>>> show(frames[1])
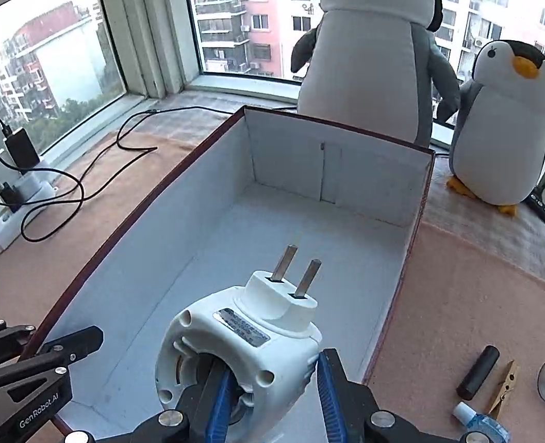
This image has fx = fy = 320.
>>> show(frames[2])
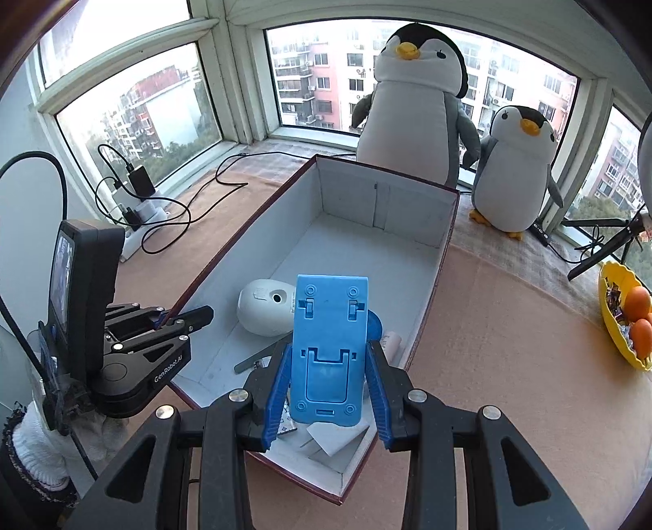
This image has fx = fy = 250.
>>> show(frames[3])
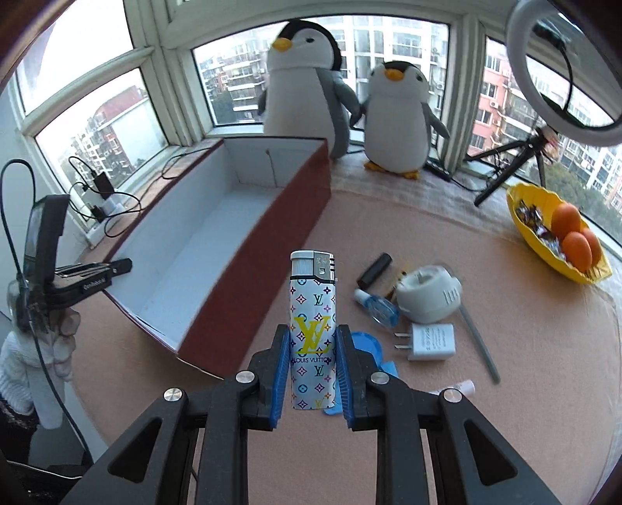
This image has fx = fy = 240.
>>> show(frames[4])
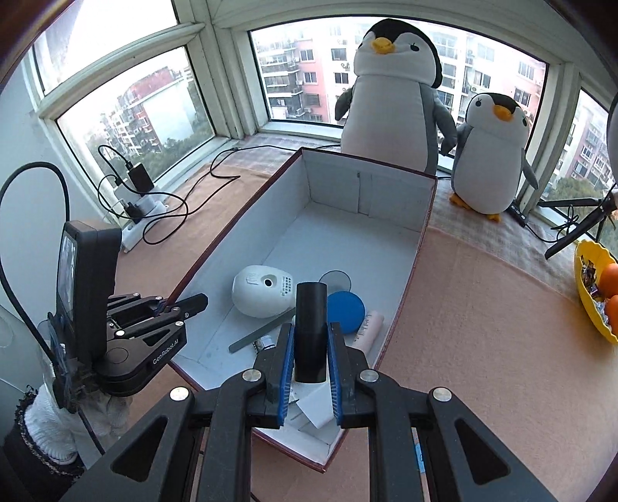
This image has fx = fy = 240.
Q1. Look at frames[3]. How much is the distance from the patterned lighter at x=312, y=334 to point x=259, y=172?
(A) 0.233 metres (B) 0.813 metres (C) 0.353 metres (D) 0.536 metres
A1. (C) 0.353 metres

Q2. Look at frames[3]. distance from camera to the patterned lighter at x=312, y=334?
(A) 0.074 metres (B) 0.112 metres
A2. (B) 0.112 metres

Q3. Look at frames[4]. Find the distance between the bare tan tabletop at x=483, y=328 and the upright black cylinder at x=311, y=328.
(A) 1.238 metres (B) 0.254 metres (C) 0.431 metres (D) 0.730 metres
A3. (B) 0.254 metres

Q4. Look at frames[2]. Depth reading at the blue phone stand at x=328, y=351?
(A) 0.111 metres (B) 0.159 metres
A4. (A) 0.111 metres

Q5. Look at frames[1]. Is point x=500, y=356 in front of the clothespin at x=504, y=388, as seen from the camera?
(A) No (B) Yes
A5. (A) No

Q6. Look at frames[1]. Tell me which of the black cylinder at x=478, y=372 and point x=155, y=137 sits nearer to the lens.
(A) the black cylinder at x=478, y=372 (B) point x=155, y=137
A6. (A) the black cylinder at x=478, y=372

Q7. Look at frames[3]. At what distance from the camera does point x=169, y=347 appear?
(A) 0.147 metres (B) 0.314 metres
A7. (A) 0.147 metres

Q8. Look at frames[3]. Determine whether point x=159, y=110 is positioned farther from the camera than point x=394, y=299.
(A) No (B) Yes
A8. (B) Yes

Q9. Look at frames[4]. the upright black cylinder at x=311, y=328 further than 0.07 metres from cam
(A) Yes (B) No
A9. (A) Yes

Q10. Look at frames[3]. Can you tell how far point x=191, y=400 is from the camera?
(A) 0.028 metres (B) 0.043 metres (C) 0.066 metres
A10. (C) 0.066 metres

